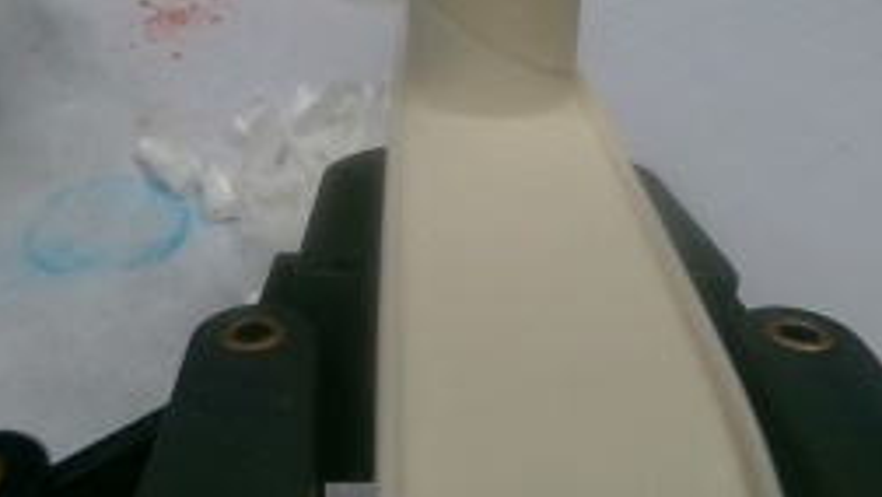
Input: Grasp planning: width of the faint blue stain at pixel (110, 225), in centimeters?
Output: About 5.0 cm across.
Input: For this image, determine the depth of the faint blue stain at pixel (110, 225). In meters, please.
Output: The depth is 0.232 m.
